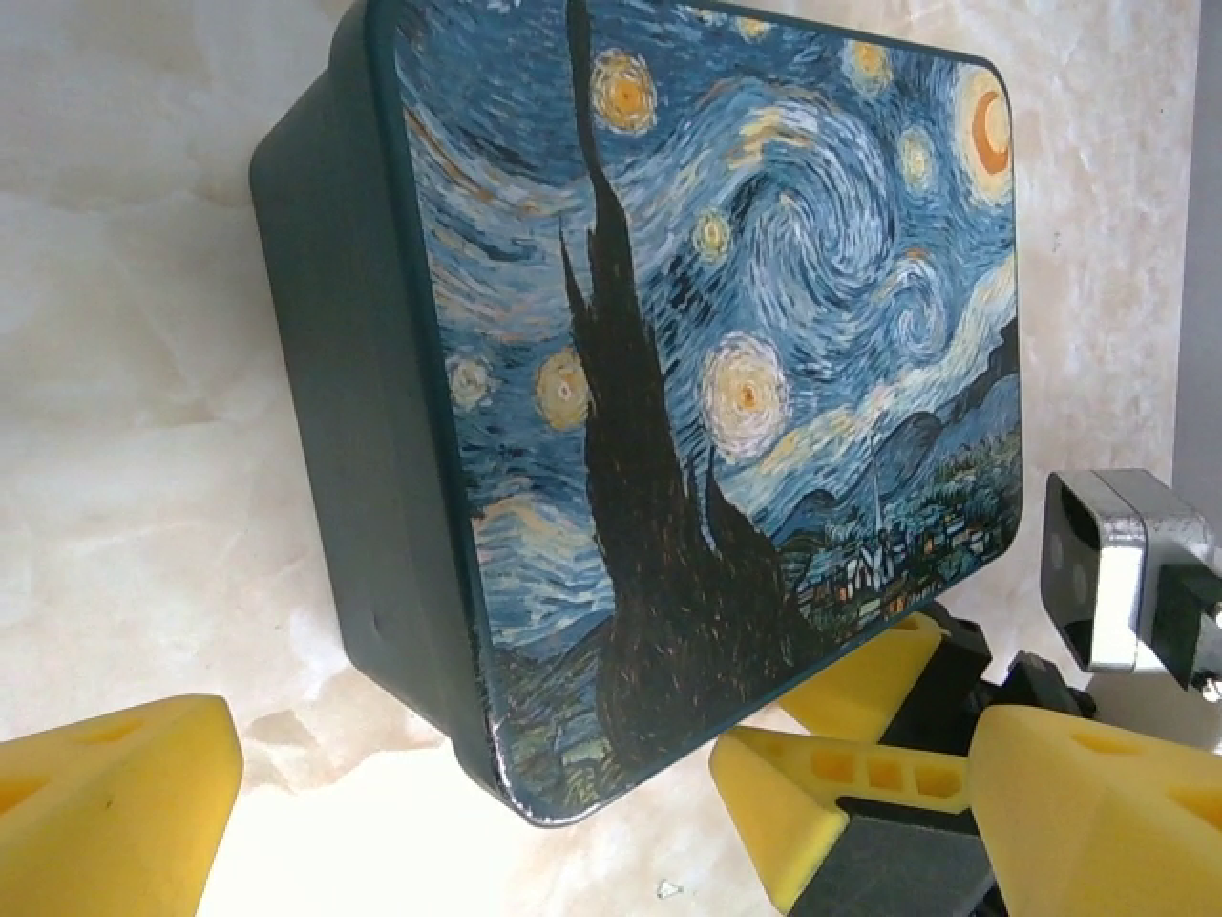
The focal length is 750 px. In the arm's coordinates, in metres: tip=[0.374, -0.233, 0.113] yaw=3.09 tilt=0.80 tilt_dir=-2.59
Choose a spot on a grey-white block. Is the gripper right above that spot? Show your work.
Grey-white block: at (1119, 564)
Spot straight below the gripper: (512, 695)
Offset right in the picture: about 0.142 m
Offset up in the picture: about 0.009 m
Picture right, in the arm's axes = (cos(yaw), sin(yaw)) = (cos(3.09), sin(3.09)) = (-0.999, 0.052)
Picture up, in the arm's axes = (-sin(yaw), cos(yaw)) = (-0.052, -0.999)
Move = offset right * picture right + offset up * picture up = 0.142 * (-0.999, 0.052) + 0.009 * (-0.052, -0.999) = (-0.142, -0.002) m
Goal = tip + move = (0.374, -0.233) + (-0.142, -0.002) = (0.232, -0.235) m
Distance to move = sqrt((-0.142)^2 + (-0.002)^2) = 0.142 m
Lined up (within 0.02 m)? 0.142 >= 0.02, so no
